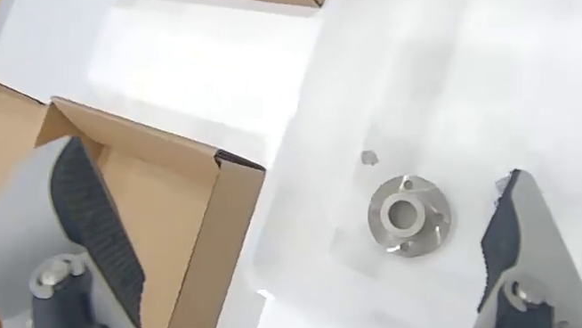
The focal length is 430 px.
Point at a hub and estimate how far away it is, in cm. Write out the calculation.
Position in the image: (410, 218)
Edge pixels: (404, 175), (413, 257)
Apparent size = √((413 - 404)² + (257 - 175)²) = 82 px
Real size ≈ 5.6 cm
Depth = focal length × real size / apparent size = 430 × 5.6 / 82 = 29.4 cm
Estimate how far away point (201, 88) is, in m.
0.397
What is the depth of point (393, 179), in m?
0.300
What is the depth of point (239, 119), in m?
0.372
